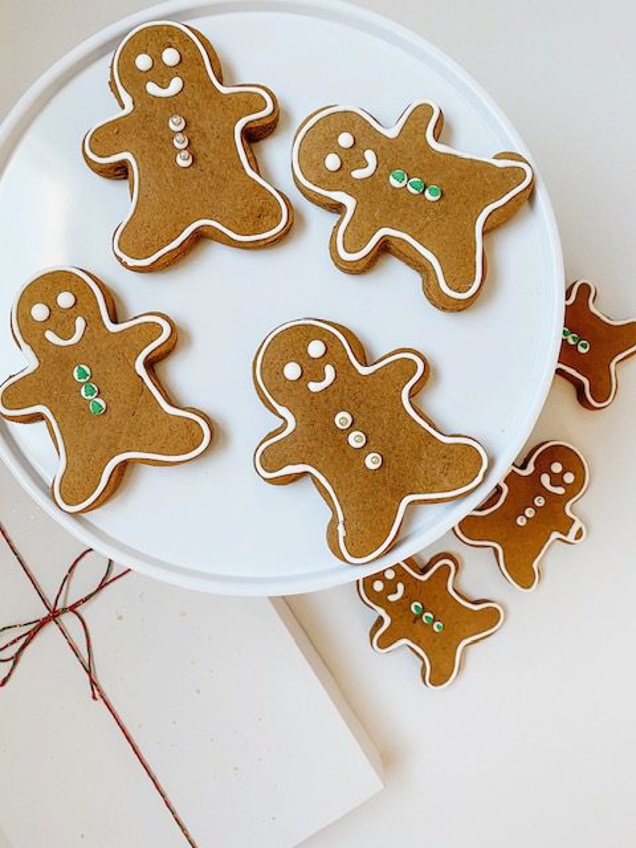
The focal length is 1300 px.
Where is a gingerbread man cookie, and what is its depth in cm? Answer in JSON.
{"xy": [184, 149], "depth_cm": 52.8}
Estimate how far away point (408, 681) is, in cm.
69.4
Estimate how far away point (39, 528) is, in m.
0.663
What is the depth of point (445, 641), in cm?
67.9
